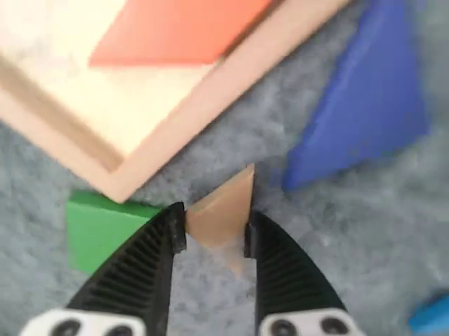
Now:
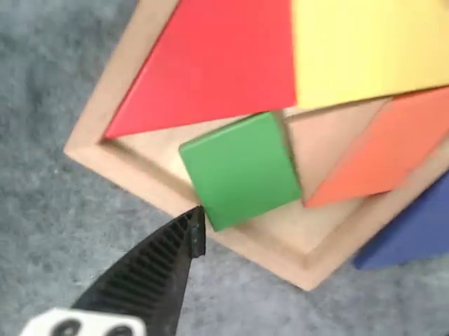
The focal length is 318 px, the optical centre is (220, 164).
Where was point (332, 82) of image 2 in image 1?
out of view
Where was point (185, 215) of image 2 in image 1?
on the gripper
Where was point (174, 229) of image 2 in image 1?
on the gripper
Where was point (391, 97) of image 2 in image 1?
out of view
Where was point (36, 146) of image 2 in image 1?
out of view
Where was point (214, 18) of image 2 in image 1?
out of view
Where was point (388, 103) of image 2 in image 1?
out of view
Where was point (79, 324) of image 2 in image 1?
on the gripper
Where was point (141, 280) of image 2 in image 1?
on the gripper
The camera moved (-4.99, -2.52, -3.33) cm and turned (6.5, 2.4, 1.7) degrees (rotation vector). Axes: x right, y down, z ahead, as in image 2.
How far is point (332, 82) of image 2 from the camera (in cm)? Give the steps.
In image 1: out of view, so can't triangulate
Depth ≈ 11.2 cm
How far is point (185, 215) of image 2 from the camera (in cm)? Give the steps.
In image 1: it moves with the camera, so can't triangulate
Depth ≈ 11.5 cm
